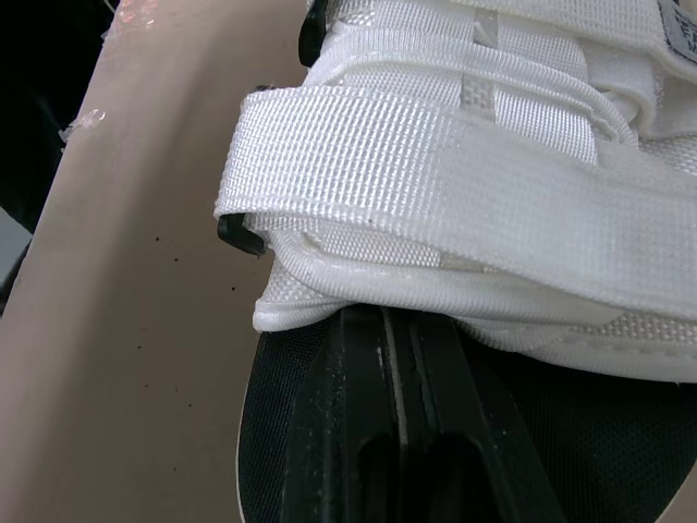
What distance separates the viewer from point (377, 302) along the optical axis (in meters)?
0.072

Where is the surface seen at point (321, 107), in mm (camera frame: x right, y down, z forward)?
(-5, -26, 71)

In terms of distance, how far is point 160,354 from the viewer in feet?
0.404

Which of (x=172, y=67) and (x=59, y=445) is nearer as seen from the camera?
(x=59, y=445)

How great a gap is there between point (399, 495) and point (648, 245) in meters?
0.054

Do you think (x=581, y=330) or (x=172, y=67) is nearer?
(x=581, y=330)

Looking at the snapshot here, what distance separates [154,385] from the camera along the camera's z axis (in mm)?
119

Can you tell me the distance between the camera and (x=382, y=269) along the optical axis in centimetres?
7.1

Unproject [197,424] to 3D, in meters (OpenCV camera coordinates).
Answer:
(-0.040, 0.043, 0.112)

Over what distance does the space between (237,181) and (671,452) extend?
0.091 meters

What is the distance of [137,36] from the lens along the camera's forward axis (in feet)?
0.660

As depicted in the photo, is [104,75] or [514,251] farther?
[104,75]

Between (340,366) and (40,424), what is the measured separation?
0.109 m

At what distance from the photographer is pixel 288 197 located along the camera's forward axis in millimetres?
66

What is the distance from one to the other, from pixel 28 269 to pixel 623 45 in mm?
185

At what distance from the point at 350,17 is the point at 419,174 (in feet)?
0.154

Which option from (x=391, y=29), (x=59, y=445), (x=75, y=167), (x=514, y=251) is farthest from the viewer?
(x=75, y=167)

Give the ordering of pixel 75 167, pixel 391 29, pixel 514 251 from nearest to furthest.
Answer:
pixel 514 251, pixel 391 29, pixel 75 167

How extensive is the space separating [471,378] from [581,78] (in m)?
0.067

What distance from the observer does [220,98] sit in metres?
0.169

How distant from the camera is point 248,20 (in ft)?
0.623

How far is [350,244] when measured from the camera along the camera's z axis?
7.2 cm

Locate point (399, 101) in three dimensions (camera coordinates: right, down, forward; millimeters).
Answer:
(8, -26, 70)
